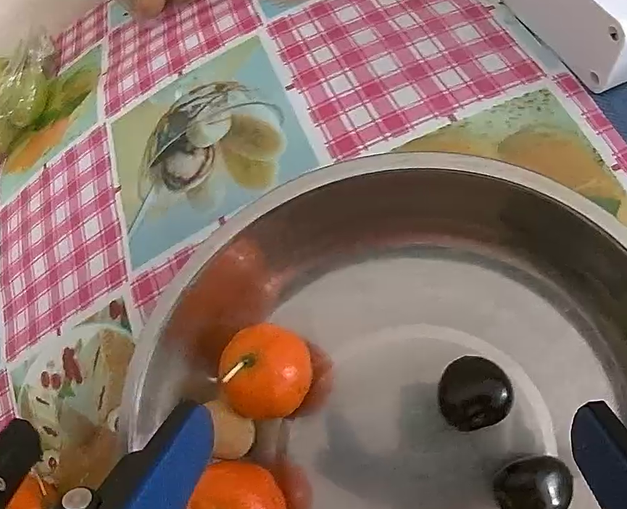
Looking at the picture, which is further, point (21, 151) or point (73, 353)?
point (21, 151)

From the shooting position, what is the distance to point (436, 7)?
23.4 cm

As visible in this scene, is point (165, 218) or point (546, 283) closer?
point (546, 283)

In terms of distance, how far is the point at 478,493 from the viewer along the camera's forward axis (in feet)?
0.486

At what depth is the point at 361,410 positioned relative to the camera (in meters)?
0.173

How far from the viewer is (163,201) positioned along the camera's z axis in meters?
0.239

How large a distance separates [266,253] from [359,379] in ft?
0.213

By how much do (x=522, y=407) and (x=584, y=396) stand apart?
26mm

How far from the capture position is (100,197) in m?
0.257

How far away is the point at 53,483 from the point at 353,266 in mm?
218

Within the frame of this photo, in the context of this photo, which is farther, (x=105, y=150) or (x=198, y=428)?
(x=105, y=150)

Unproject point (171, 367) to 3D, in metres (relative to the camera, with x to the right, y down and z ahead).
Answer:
(-0.062, 0.047, 0.179)

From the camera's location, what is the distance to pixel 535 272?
0.536 feet

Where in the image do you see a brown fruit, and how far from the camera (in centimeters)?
(232, 428), 16.5 centimeters

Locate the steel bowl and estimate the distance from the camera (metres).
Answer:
[464, 165], 0.159 metres

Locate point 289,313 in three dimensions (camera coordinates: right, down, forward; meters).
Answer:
(-0.011, 0.025, 0.192)

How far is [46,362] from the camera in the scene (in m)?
0.231

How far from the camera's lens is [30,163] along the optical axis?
0.295 metres

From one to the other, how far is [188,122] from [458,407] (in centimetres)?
21.4
